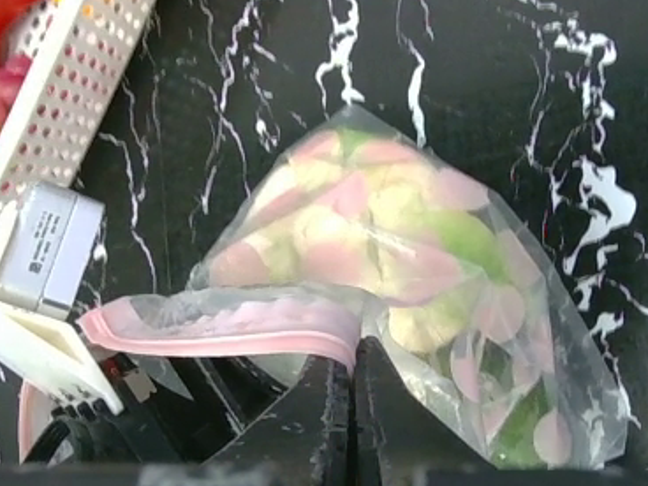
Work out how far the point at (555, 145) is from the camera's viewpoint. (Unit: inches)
13.8 in
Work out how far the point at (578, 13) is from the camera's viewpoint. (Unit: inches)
13.9 in
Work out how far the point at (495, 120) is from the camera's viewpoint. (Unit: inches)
14.3 in
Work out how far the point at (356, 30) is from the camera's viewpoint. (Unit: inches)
15.5 in
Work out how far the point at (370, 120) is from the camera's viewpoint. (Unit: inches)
15.2 in
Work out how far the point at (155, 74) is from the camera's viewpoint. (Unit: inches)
17.2 in
